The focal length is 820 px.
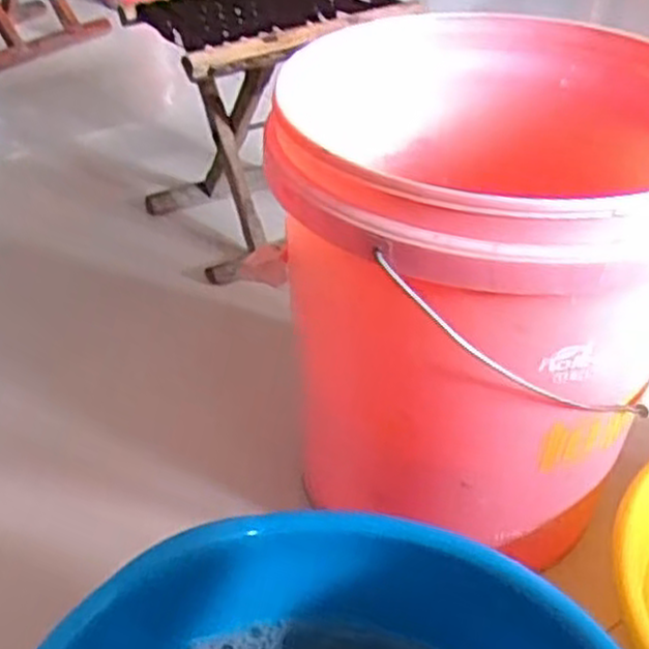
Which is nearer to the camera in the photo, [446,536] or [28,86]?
[446,536]

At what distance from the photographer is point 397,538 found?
503mm

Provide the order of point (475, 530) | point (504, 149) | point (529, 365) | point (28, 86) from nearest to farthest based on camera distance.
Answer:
point (529, 365), point (475, 530), point (504, 149), point (28, 86)

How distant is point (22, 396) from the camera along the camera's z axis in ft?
2.739

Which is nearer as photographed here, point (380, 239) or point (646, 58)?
point (380, 239)

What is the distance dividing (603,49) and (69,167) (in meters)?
0.895

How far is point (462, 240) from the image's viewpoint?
0.441 m

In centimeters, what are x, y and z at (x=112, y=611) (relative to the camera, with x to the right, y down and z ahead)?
(-12.3, 16.6, 47.0)

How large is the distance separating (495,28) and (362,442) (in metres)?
0.347

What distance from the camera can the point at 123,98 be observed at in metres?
1.626

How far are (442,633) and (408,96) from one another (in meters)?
0.437

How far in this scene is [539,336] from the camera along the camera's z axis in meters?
0.481

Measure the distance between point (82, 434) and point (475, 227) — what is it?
498 millimetres

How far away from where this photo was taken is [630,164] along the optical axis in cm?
66.3

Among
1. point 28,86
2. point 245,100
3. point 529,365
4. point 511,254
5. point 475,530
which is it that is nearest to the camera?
point 511,254

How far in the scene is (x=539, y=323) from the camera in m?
0.471

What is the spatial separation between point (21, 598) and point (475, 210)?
1.569ft

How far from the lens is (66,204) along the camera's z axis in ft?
3.834

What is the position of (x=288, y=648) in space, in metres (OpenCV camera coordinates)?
(-0.023, 0.210, 0.527)

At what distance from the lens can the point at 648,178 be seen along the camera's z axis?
0.652 metres

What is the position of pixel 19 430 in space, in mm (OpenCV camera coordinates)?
(-299, 103, 795)

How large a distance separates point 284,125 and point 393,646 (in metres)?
0.341

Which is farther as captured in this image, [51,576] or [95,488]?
[95,488]
